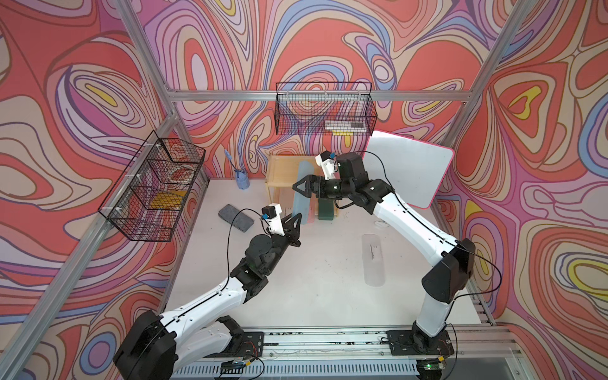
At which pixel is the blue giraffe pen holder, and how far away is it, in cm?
(243, 181), 114.7 cm
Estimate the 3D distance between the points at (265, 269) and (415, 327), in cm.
46.1
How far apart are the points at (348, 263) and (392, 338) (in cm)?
28.5
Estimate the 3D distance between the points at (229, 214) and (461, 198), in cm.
102.3
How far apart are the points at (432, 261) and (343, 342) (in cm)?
46.5
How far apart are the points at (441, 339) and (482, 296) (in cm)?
28.9
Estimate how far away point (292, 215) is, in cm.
73.7
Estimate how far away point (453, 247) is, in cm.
47.3
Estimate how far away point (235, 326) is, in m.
0.671
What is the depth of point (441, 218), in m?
1.130
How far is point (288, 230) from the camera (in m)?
0.658
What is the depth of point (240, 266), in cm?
62.2
